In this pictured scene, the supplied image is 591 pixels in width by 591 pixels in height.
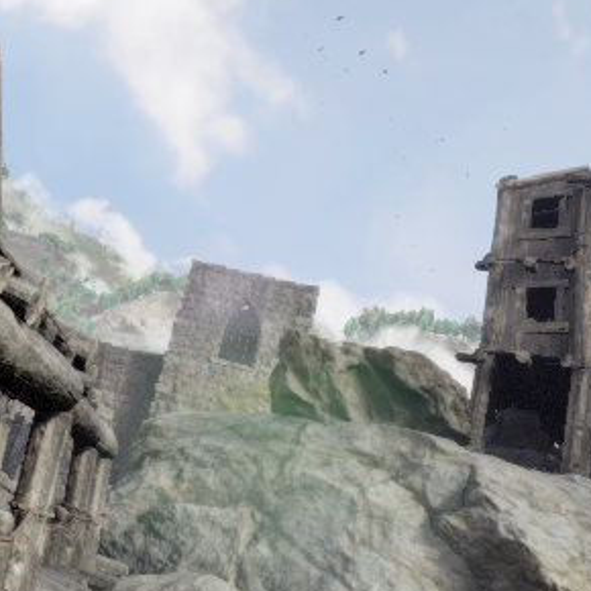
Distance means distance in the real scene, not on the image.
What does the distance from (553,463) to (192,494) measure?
32.4ft

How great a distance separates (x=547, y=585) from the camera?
10.2 m

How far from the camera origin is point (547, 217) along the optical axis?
21.8 m

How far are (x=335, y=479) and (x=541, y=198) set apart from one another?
1136 centimetres

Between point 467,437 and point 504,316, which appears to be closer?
point 467,437

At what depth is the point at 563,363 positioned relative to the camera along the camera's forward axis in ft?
58.1

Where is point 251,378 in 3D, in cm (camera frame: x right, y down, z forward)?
(-214, 344, 2913)

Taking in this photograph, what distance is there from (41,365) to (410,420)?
10.2 m

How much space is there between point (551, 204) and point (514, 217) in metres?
1.14

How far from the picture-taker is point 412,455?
12946 mm

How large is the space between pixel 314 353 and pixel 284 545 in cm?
429

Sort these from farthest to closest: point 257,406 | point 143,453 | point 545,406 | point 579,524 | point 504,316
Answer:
point 257,406 → point 545,406 → point 504,316 → point 143,453 → point 579,524

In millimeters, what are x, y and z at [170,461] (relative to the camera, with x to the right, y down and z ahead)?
(-3009, 3756, 15386)

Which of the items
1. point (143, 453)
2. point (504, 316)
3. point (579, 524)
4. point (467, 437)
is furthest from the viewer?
point (504, 316)

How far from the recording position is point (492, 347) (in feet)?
61.3

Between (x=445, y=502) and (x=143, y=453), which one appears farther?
(x=143, y=453)

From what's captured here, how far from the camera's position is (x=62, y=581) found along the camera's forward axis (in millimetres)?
8622

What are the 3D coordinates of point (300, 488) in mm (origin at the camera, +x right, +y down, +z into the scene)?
(-37, 3541, 13042)

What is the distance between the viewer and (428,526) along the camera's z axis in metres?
11.9

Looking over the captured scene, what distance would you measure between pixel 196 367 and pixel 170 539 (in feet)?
52.5

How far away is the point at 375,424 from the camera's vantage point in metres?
13.8

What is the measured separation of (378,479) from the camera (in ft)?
41.9

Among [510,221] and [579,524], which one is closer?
[579,524]
